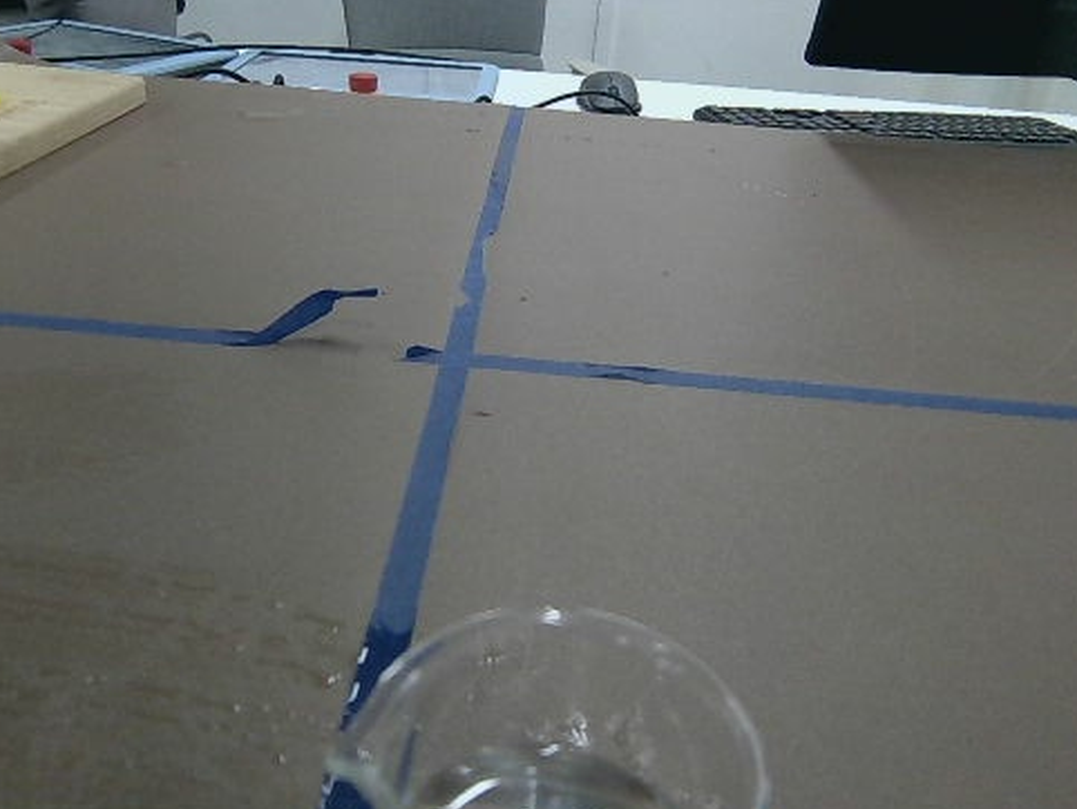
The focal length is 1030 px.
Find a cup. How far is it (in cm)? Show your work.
Location: (557, 743)
Opposite edges: (340, 741), (758, 741)
Apparent span = 758 − 340 = 418 px
Real span ≈ 8.5 cm
Depth = focal length × real span / apparent span = 1030 × 8.5 / 418 = 20.9 cm
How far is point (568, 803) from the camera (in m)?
0.195
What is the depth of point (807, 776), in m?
0.205
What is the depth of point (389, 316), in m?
0.390
